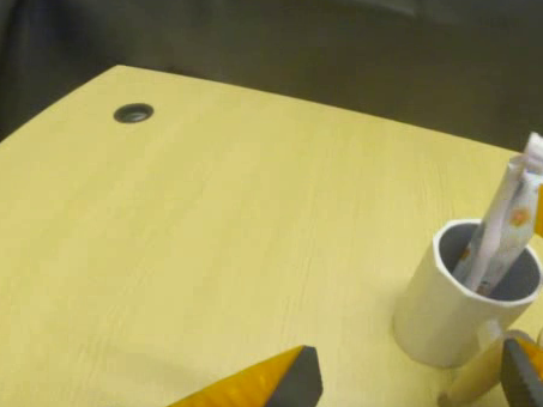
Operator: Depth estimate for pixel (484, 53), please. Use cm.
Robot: 43.5
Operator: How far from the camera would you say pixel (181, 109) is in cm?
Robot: 53.2
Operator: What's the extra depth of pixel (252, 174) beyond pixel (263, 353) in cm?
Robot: 16.6
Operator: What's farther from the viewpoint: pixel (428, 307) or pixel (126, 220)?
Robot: pixel (126, 220)
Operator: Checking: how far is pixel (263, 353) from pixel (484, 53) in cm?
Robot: 50.2
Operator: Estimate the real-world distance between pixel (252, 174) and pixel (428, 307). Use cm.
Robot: 26.8
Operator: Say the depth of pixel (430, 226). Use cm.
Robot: 38.3
